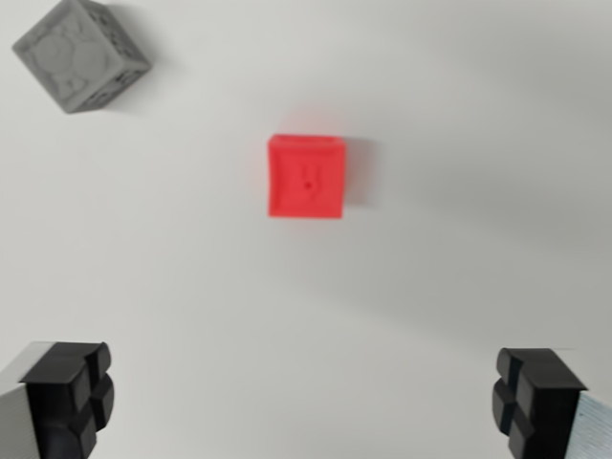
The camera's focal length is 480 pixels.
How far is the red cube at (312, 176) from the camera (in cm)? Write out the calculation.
Real span ≈ 5.1 cm
Endpoints: (271, 175), (343, 177)
Span in the image = √((343 − 271)² + (177 − 175)²) = 72 px
Depth = focal length × real span ÷ span in the image = 480 × 5.1 ÷ 72 = 34.0 cm
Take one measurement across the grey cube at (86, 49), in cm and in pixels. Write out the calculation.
Real span ≈ 7.1 cm
Endpoints: (43, 85), (119, 24)
Span in the image = √((119 − 43)² + (85 − 24)²) = 97 px
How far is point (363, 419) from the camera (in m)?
0.454
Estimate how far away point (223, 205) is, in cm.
39.4
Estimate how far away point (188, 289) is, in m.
0.416
